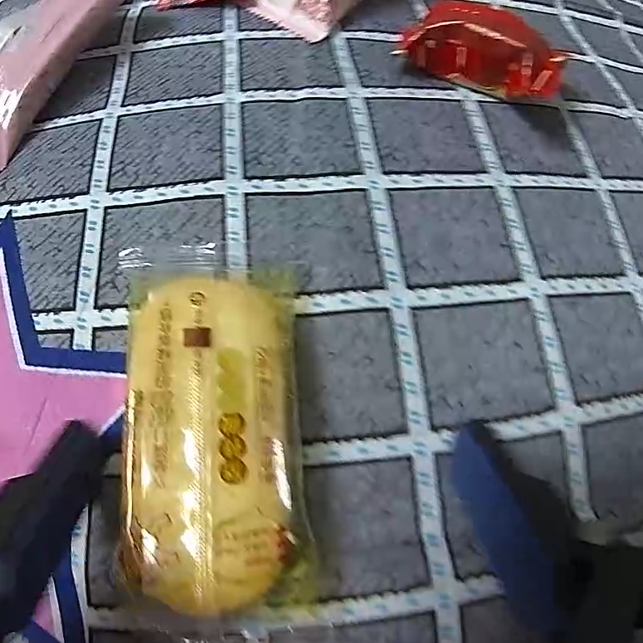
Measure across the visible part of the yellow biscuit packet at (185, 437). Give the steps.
Real span: about 3.8 cm
Endpoints: (123, 441), (298, 430)
Apparent span = sqrt((298 - 123)^2 + (441 - 430)^2) = 175 px
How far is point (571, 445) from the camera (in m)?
0.112
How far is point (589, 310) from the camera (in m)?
0.130
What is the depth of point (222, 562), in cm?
8.9
